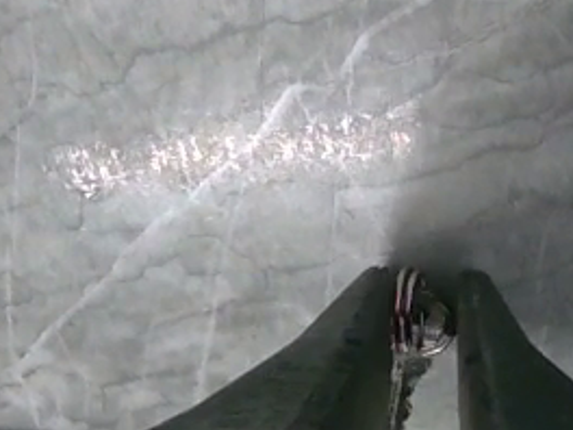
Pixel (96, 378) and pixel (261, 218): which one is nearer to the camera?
Pixel (261, 218) is nearer the lens.
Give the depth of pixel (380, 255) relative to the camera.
Approximately 15.1 cm.
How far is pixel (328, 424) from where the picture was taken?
Looks like 8.3 cm.
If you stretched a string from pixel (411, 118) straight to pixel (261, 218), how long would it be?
About 3.4 cm, straight-line.
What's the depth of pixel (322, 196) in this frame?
Depth: 15.0 cm.
